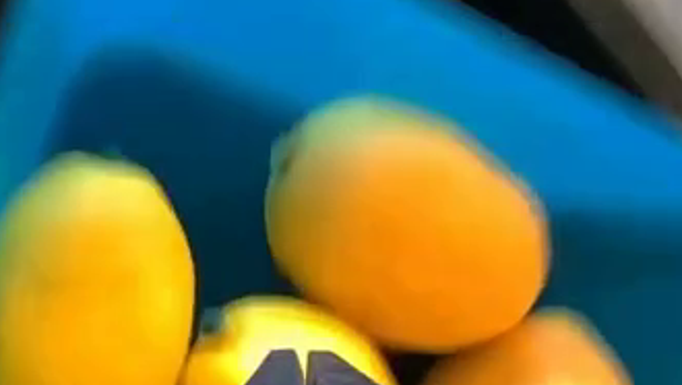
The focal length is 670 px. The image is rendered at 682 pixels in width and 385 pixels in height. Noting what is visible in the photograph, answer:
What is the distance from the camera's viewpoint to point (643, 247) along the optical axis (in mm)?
200

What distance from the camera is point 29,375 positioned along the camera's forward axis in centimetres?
11.4

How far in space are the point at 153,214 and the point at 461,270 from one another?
7.4 centimetres

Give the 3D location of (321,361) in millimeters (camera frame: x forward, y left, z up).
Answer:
(97, 3, -25)

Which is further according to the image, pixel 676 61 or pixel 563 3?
pixel 676 61

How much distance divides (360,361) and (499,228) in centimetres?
4.8

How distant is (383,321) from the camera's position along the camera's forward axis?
15.7 centimetres

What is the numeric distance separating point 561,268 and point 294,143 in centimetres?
9.4

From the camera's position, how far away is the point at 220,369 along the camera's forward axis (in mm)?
131

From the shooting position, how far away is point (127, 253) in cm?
12.4

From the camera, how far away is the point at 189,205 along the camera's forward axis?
0.182m

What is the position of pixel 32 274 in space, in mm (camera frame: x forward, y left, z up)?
(117, 57, -15)

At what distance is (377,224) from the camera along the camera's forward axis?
6.04 inches

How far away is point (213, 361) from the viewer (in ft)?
0.434

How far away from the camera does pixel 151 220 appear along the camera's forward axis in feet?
0.425

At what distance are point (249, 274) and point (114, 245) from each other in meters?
0.067

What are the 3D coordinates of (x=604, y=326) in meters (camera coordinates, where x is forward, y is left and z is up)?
(0.201, -0.075, -0.039)

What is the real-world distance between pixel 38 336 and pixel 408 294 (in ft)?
0.269

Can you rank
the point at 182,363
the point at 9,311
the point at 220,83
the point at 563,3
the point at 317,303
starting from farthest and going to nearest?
the point at 563,3 → the point at 220,83 → the point at 317,303 → the point at 182,363 → the point at 9,311

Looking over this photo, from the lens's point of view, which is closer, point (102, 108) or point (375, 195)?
point (375, 195)

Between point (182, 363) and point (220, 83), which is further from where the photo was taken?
point (220, 83)

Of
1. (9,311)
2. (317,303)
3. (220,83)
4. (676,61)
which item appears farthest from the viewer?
(676,61)
